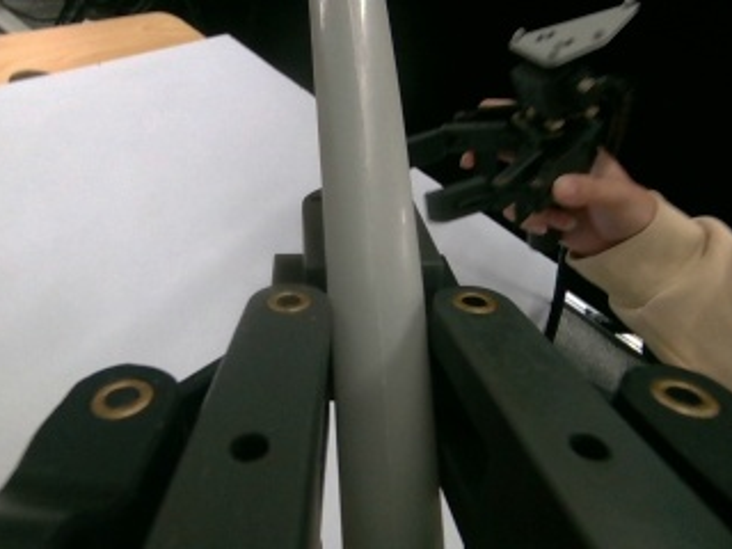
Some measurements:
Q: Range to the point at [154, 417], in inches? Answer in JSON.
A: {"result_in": 2.3}
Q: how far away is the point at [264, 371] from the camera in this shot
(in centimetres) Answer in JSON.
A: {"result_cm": 6.5}
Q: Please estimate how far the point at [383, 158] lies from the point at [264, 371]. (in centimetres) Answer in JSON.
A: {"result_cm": 4.7}
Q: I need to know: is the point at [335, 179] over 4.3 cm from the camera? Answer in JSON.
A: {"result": true}
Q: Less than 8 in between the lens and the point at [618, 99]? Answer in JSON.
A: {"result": false}
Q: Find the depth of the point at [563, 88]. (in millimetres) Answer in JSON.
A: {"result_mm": 316}
